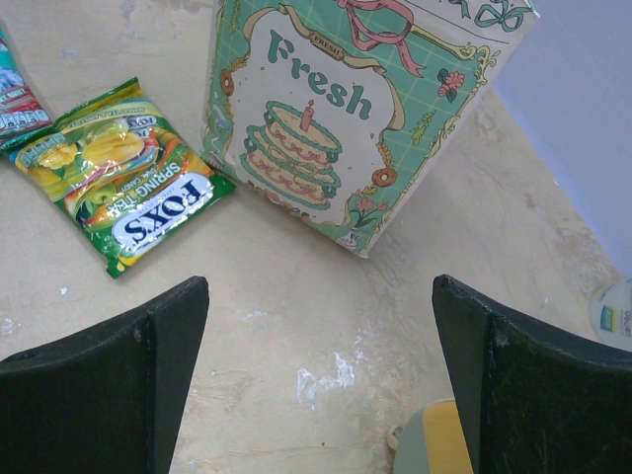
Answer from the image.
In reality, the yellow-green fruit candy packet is 0.125 meters wide.
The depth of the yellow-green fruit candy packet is 0.348 meters.
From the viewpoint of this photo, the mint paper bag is 0.274 meters away.
